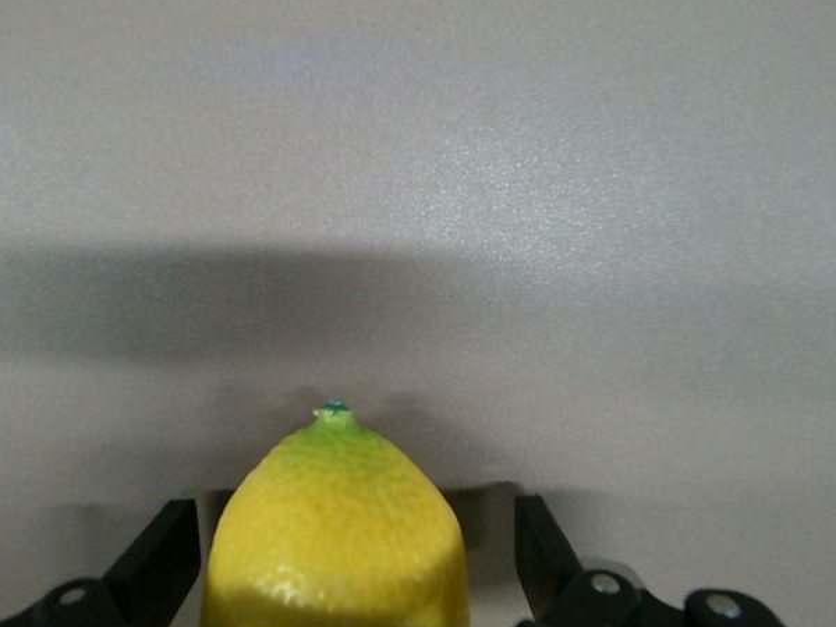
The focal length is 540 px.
What's the distance between the gripper's fingertips and the lemon?
60 mm
